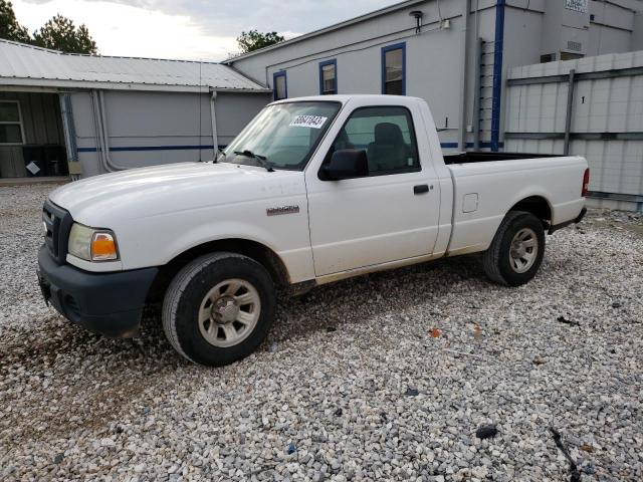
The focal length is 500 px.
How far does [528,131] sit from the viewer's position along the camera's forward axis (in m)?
10.6

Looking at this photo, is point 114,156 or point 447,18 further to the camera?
point 114,156

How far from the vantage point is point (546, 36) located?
11055 millimetres

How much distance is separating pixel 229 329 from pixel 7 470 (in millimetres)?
1493

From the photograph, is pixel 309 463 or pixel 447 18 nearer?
pixel 309 463

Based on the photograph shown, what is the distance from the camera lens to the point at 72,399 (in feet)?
10.5

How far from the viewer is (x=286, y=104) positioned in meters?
4.61

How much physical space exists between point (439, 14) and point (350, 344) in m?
9.97

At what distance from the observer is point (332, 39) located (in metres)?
14.9

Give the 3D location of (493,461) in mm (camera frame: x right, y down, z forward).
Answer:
(895, 1146, 2594)

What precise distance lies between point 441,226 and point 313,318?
4.65 ft

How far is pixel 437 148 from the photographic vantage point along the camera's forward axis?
4.48m

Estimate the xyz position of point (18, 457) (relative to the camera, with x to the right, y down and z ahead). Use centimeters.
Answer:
(-161, 115, 265)

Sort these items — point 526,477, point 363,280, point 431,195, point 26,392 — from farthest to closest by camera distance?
point 363,280, point 431,195, point 26,392, point 526,477

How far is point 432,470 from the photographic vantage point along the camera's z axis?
2.53m

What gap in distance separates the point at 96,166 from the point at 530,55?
1273cm

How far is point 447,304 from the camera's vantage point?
4.77m

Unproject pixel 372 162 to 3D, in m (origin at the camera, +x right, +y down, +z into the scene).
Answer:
(0.42, -0.66, 4.16)

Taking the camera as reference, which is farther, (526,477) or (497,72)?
(497,72)

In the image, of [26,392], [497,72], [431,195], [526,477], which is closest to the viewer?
[526,477]

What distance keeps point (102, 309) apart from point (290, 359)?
53.4 inches

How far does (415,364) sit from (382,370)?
0.87ft

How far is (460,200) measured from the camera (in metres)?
4.57
